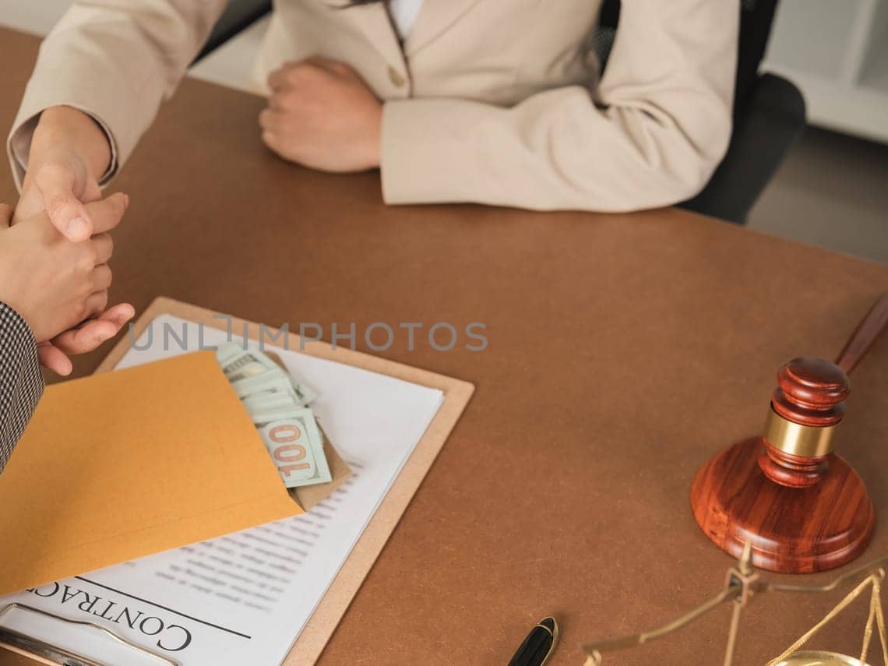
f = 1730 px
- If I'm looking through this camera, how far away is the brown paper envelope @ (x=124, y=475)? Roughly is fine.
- About 1032 millimetres.
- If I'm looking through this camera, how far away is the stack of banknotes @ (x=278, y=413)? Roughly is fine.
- About 1067 millimetres.
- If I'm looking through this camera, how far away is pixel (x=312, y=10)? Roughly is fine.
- About 1385 millimetres.
